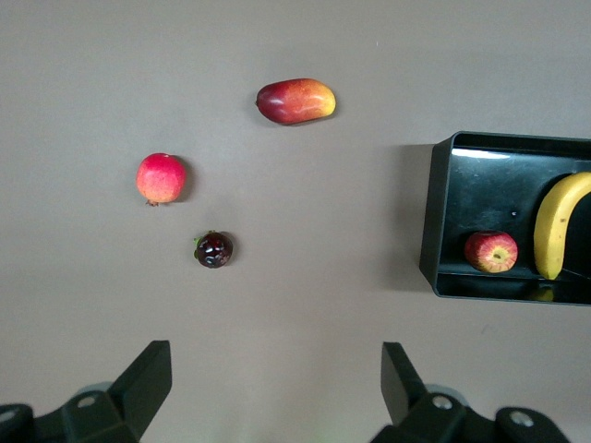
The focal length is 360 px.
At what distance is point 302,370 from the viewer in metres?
0.665

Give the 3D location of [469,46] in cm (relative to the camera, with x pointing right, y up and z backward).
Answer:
(27.4, 28.7, -56.9)

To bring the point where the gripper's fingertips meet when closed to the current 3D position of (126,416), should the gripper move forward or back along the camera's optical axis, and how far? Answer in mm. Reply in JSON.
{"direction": "back", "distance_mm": 54}

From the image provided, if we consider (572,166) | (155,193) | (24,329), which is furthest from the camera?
(24,329)

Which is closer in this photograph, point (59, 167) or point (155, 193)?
point (155, 193)

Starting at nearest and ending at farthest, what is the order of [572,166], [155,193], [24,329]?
1. [155,193]
2. [572,166]
3. [24,329]

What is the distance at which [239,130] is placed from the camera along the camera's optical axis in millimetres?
599

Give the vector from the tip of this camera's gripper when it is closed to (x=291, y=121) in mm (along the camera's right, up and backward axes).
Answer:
(-1, 225, -394)

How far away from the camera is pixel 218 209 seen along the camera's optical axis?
0.621 metres

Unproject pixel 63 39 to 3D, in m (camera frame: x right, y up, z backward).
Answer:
(-0.386, 0.306, -0.583)

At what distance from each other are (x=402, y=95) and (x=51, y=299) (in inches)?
28.43

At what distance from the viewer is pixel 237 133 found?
60.0 centimetres

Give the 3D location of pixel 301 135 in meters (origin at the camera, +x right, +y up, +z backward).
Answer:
(0.005, 0.151, -0.598)

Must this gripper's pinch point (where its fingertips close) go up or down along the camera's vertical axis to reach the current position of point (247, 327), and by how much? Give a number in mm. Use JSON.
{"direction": "down", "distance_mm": 124}

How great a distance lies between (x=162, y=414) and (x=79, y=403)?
27.44 inches

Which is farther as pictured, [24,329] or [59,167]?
[24,329]

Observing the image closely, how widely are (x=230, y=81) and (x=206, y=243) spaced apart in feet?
0.881

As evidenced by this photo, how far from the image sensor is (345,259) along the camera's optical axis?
0.629 meters

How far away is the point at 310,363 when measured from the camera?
66.2cm

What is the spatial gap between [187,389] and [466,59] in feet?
2.505

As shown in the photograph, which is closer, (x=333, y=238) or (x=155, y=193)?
(x=155, y=193)

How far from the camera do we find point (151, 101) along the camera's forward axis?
595 millimetres

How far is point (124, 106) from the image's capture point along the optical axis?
598 millimetres

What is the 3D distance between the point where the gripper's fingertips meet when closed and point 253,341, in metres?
0.521

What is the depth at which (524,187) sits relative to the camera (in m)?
0.603

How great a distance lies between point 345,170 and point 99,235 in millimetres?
451

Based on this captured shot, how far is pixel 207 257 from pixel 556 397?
68.6 centimetres
